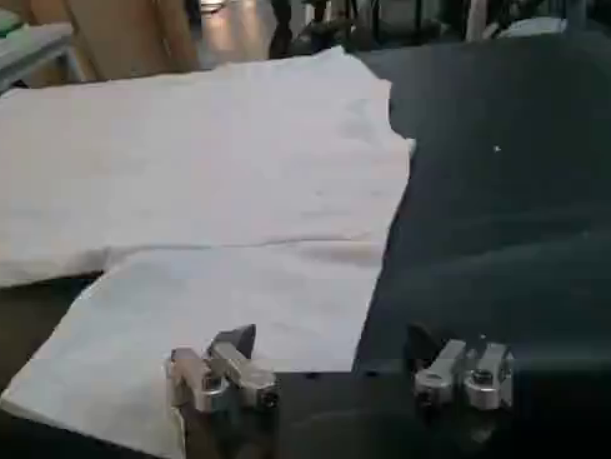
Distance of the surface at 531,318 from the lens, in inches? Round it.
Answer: ~9 in
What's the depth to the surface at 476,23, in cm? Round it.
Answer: ~161 cm
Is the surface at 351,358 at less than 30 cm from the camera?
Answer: yes
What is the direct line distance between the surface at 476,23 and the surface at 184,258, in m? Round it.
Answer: ~1.74 m
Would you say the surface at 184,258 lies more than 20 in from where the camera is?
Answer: no
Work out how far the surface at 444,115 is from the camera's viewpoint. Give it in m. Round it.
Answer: ~0.46 m
